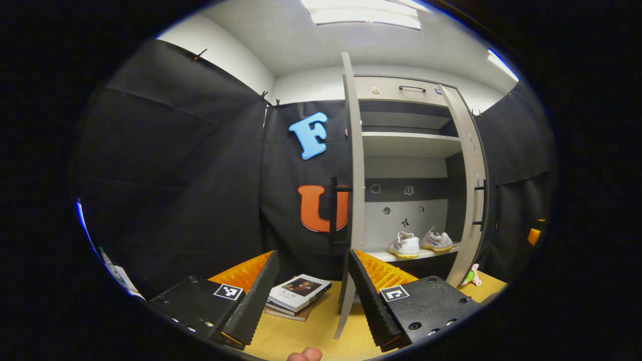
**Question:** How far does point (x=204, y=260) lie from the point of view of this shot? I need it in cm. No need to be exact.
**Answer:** That's 51 cm.

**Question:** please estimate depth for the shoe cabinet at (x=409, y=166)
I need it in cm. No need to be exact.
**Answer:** The shoe cabinet at (x=409, y=166) sits about 65 cm away.

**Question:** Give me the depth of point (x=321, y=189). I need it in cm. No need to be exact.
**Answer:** About 97 cm from the camera.

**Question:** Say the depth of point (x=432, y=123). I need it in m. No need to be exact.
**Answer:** Point (x=432, y=123) sits about 0.56 m away.

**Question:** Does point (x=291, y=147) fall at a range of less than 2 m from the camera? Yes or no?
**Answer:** yes

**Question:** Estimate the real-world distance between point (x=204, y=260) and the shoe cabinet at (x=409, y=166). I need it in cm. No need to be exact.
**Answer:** The distance is about 107 cm.

